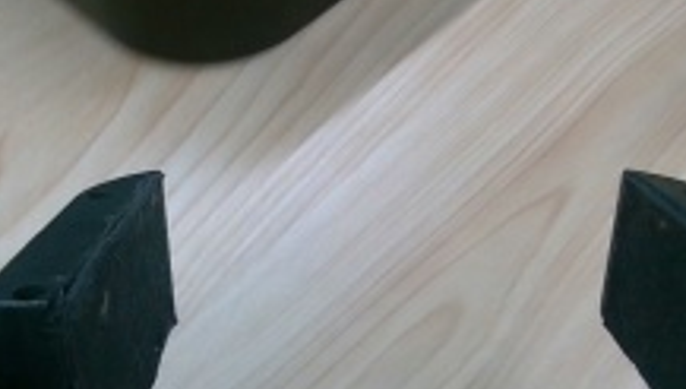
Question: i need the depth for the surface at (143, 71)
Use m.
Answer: 0.217 m

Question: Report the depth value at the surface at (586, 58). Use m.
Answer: 0.223 m

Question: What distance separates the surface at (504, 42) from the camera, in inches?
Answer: 8.9 in

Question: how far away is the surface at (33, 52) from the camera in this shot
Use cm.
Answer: 22.1 cm

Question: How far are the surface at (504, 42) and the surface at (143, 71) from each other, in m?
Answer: 0.116 m

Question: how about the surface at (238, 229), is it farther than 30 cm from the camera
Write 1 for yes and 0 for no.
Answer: 0

